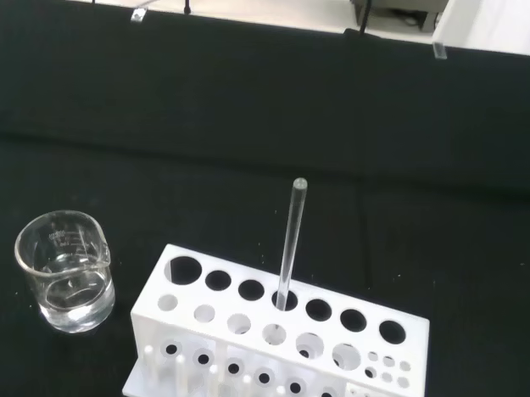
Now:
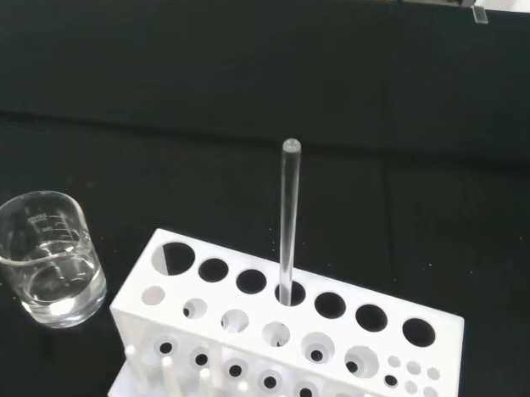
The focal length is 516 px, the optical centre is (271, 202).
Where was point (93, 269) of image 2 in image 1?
[105, 280]
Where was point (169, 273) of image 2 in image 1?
[178, 283]
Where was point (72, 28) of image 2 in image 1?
[69, 53]
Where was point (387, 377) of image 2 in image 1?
[366, 370]
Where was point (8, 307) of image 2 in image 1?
[26, 314]
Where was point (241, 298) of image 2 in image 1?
[243, 304]
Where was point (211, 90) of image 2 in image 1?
[202, 115]
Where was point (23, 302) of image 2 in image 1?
[43, 309]
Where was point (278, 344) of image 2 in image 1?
[276, 343]
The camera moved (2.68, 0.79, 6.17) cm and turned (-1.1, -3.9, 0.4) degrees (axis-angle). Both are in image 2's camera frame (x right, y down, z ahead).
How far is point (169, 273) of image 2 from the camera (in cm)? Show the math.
Same point in image 1: (178, 283)
Lens distortion: small
Corrected for the turn = (178, 283) rotated by (1.1, 3.9, -0.4) degrees = (215, 273)
Shift in x = 215 - 169 = 46 px
Pixels from centre = 215 - 271 = -56 px
Depth = (focal length · move right - pixels from centre · move ahead) / shift = (516 · 2.68 - (-56) · 6.17) / 46 = (1382.88 - (-345.52)) / 46 = 1728.4 / 46 = 37.6 cm
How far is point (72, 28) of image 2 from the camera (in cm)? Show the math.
Same point in image 1: (69, 53)
Lens distortion: small
Corrected for the turn = (69, 53) rotated by (1.1, 3.9, -0.4) degrees = (106, 47)
Shift in x = 106 - 72 = 34 px
Pixels from centre = 106 - 271 = -165 px
Depth = (focal length · move right - pixels from centre · move ahead) / shift = (516 · 2.68 - (-165) · 6.17) / 34 = (1382.88 - (-1018.05)) / 34 = 2400.93 / 34 = 70.6 cm
